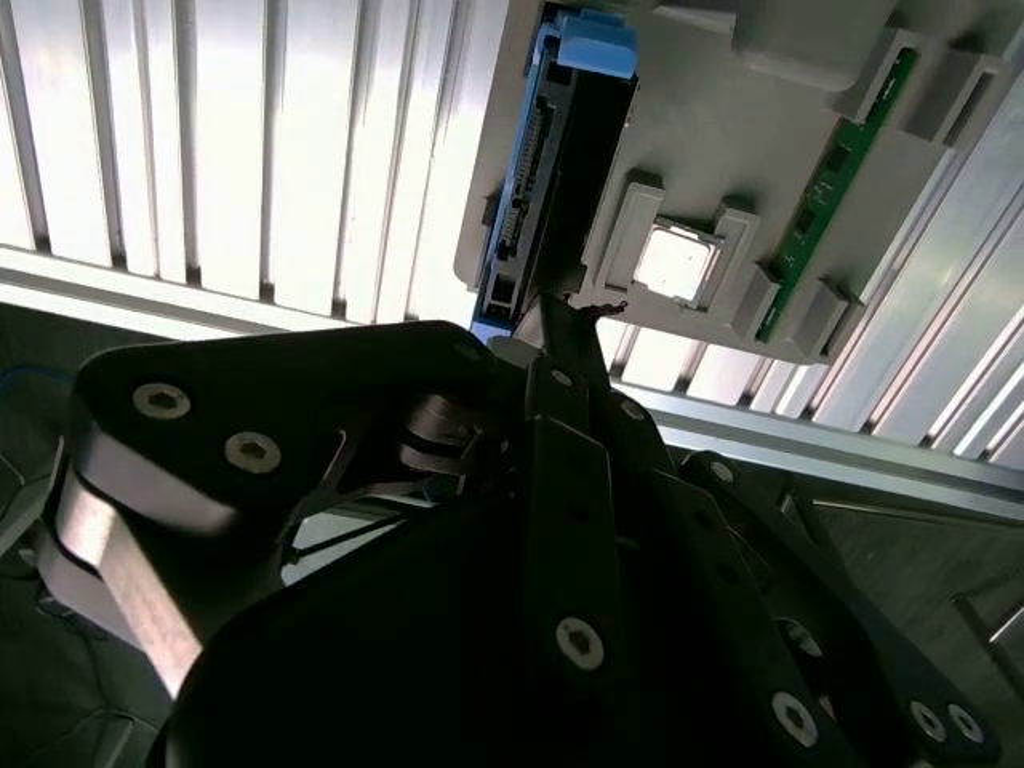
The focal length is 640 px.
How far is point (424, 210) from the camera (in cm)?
31.6
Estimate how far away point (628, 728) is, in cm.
6.3
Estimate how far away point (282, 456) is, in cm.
7.6
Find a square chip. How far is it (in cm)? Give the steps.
Pixel: (668, 263)
Endpoints: (664, 294), (688, 232)
Span in pixels = √((688 - 664)² + (294 - 232)²) = 66 px
True span ≈ 3.2 cm
Depth = focal length × true span / span in pixels = 640 × 3.2 / 66 = 31.0 cm
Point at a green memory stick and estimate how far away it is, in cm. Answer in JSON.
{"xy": [852, 157], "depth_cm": 26.6}
